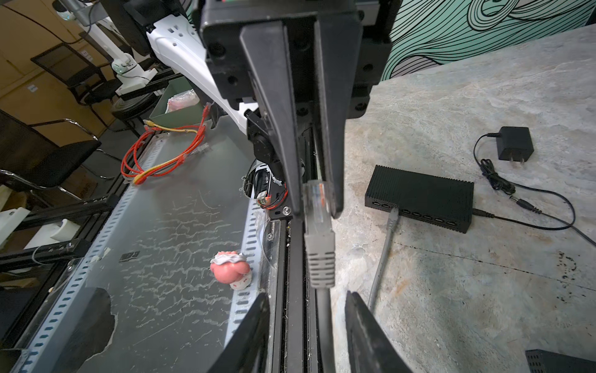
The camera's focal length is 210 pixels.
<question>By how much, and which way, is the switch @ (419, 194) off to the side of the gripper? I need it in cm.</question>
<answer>Best guess: 17.0cm right.</answer>
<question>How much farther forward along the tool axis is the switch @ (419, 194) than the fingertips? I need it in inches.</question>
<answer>It's 8.2in.</answer>
